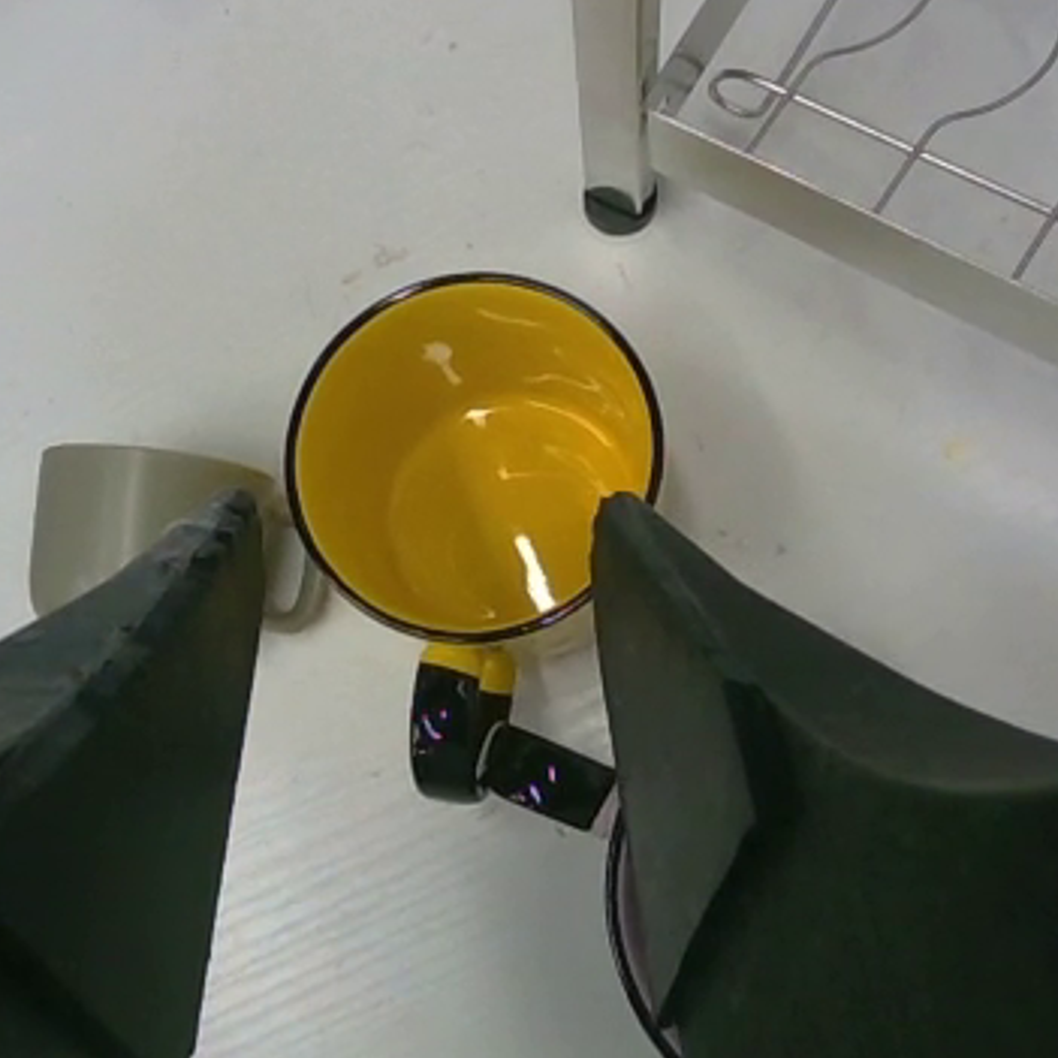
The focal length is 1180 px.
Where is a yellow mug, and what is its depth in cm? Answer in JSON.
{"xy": [471, 417], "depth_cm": 35.2}
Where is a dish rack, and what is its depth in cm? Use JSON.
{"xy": [1047, 40], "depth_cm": 36.6}
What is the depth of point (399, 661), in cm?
34.3
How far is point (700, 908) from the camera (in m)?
0.090
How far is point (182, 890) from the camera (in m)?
0.102
